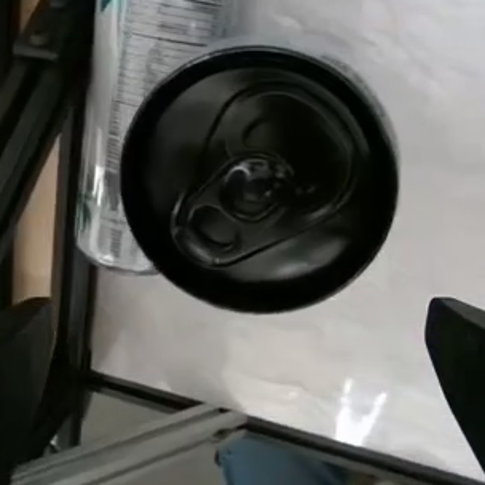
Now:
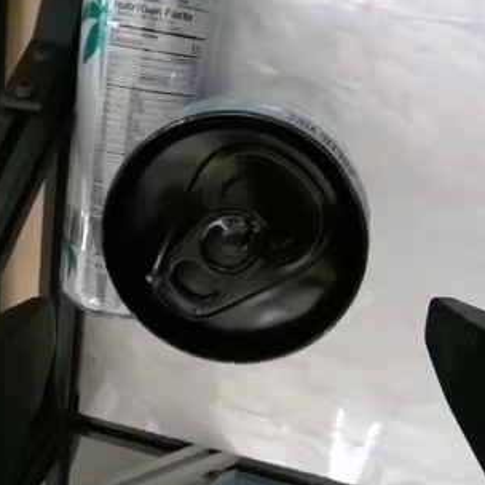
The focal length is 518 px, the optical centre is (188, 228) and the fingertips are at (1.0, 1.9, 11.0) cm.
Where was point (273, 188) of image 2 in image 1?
[300, 130]
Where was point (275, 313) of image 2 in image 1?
[295, 264]
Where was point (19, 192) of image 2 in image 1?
[34, 144]
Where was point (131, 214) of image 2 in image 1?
[151, 157]
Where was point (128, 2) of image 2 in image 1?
out of view
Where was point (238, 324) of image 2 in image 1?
[257, 275]
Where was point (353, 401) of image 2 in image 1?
[364, 367]
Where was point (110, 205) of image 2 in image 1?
[128, 150]
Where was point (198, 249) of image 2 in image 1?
[219, 195]
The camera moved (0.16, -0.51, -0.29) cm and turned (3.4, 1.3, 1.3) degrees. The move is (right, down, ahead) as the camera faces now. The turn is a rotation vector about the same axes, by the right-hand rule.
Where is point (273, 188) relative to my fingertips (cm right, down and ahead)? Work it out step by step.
Same point in image 1: (300, 130)
Lens distortion: small
With the camera's turn undone = (300, 130) rotated by (-3.4, -1.3, -1.3) degrees = (285, 160)
Disparity in y = 160 - 188 = -28 px
Pixels from centre = 160 - 228 = -68 px
Depth = (focal length × move down - pixels from centre × move ahead) / disparity = (518 × (-0.51) - (-68) × (-0.29)) / (-28) = (-264.18 - 19.72) / (-28) = -283.9 / (-28) = 10.1 cm
Right of the camera = (x - centre x) × depth / focal length = (273 - 188) × 10.1 / 518 = 1.7 cm
Down from the camera = (y - centre y) × depth / focal length = (188 - 228) × 10.1 / 518 = -0.8 cm
From the fingertips = (right, down, depth) - fingertips = (1.7, -0.8, 10.1) - (1.0, 1.9, 11.0) = (0.7, -2.7, -0.9) cm
Is that point where the fingertips would close? no
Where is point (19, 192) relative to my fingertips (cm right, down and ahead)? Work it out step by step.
Same point in image 1: (34, 144)
Lens distortion: small, but the point shifts too little to triangulate reliably
Depth ≈ 20.4 cm
Right of the camera = (x - centre x) × depth / focal length = (19 - 188) × 20.4 / 518 = -6.7 cm
Down from the camera = (y - centre y) × depth / focal length = (192 - 228) × 20.4 / 518 = -1.4 cm
From the fingertips = (right, down, depth) - fingertips = (-6.7, -1.4, 20.4) - (1.0, 1.9, 11.0) = (-7.7, -3.3, 9.4) cm
Is that point where the fingertips would close? no
